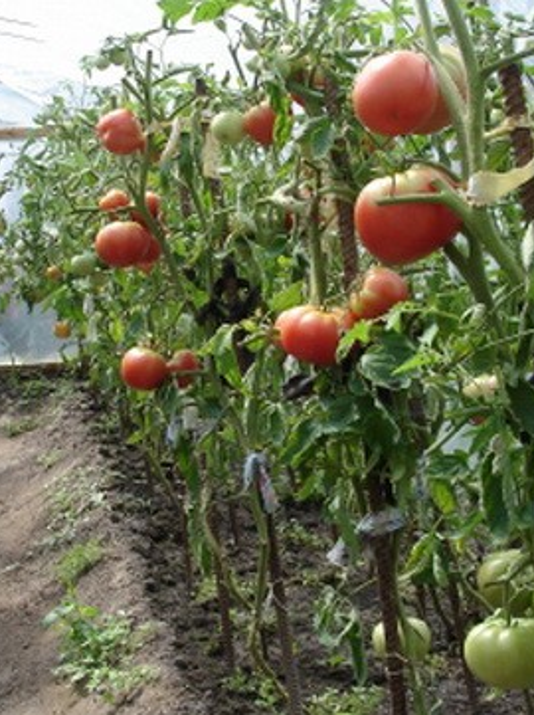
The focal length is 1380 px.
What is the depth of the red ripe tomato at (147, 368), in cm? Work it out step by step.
Edges: (119, 369), (169, 370)
Actual span ≈ 10.0 cm
Span in the image = √((169 - 119)² + (370 - 369)²) = 50 px
Distance from the camera = focal length × actual span / span in the image = 1380 × 10.0 / 50 = 276.0 cm
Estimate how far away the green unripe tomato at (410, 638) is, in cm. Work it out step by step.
Edges: (371, 639), (431, 639)
Actual span ≈ 9.9 cm
Span in the image = 431 - 371 = 60 px
Distance from the camera = focal length × actual span / span in the image = 1380 × 9.9 / 60 = 227.7 cm
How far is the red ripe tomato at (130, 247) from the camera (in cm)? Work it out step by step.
Edges: (93, 246), (158, 247)
Actual span ≈ 12.7 cm
Span in the image = √((158 - 93)² + (247 - 246)²) = 65 px
Distance from the camera = focal length × actual span / span in the image = 1380 × 12.7 / 65 = 269.6 cm
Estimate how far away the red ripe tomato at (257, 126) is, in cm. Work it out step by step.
Edges: (264, 101), (265, 146)
Actual span ≈ 7.0 cm
Span in the image = √((265 - 264)² + (146 - 101)²) = 45 px
Distance from the camera = focal length × actual span / span in the image = 1380 × 7.0 / 45 = 214.7 cm
